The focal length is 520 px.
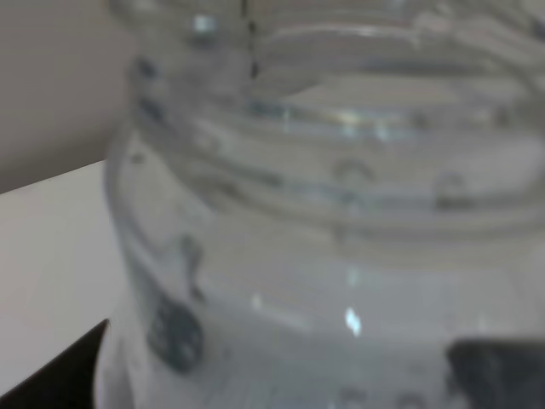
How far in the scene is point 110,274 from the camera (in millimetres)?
182

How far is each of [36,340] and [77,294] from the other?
1.9 cm

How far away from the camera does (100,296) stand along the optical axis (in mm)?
175

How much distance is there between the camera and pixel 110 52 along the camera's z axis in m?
0.256

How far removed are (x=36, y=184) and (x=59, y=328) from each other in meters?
0.075

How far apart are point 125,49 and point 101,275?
0.129 metres

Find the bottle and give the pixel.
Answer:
[341,214]

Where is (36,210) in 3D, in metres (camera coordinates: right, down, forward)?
(-0.093, 0.004, 0.206)

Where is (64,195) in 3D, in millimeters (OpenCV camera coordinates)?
(-84, -2, 211)

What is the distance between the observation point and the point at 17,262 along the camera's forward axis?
0.187 metres

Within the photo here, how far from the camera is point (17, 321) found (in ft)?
0.555

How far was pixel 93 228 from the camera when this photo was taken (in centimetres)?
19.8

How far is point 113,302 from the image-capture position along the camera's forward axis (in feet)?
0.571

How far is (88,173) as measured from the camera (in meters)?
0.222
